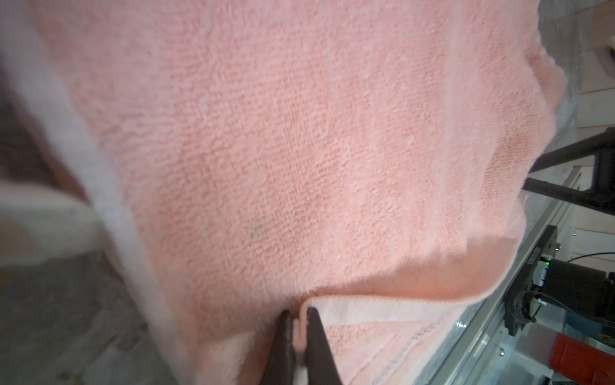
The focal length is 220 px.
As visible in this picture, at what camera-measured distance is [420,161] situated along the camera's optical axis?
0.349 feet

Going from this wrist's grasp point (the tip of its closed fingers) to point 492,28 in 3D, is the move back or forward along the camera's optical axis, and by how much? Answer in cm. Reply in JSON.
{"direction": "forward", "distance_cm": 2.6}

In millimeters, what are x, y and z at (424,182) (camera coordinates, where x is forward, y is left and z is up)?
(111, -64, 7)

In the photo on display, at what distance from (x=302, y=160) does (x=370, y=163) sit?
3.3cm

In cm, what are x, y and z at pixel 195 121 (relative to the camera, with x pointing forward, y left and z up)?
(6.0, 3.0, 2.0)

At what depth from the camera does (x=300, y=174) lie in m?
0.08

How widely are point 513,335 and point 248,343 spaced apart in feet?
1.34

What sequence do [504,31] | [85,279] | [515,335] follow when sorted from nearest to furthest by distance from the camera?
[85,279], [504,31], [515,335]

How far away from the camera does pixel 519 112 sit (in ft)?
0.49

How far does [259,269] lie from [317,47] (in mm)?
78

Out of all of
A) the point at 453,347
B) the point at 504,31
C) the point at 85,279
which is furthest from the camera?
the point at 453,347

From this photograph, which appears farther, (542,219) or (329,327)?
(542,219)

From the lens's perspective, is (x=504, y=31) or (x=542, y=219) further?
(x=542, y=219)

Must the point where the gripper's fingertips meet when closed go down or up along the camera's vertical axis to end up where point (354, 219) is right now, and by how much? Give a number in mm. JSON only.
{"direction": "up", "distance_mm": 42}

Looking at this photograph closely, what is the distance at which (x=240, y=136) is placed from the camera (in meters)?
0.07

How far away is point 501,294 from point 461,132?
0.926 feet

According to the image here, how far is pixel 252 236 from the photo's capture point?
0.08 metres

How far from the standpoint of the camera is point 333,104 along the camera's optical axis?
80 millimetres

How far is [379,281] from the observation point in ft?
0.36

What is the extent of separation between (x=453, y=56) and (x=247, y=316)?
148 mm

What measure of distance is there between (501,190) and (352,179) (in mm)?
151

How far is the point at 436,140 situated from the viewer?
0.11 meters

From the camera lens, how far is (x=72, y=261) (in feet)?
0.20

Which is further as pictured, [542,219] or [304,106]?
[542,219]

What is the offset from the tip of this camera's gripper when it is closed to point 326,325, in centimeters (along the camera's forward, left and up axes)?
(1.0, -1.3, -0.7)

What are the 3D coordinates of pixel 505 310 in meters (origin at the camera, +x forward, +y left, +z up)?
(0.294, -0.280, -0.144)

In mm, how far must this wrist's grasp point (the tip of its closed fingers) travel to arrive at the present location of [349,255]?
35
